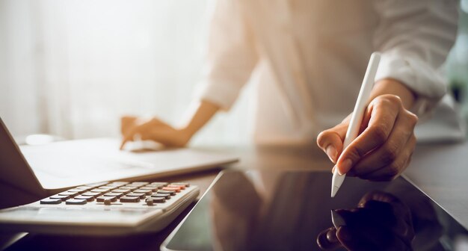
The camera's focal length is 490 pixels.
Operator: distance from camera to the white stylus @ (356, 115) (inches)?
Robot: approx. 20.1 in
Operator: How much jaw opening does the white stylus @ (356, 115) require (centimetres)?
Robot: approx. 0.8 cm
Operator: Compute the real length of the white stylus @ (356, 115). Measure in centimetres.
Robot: approx. 15.8 cm
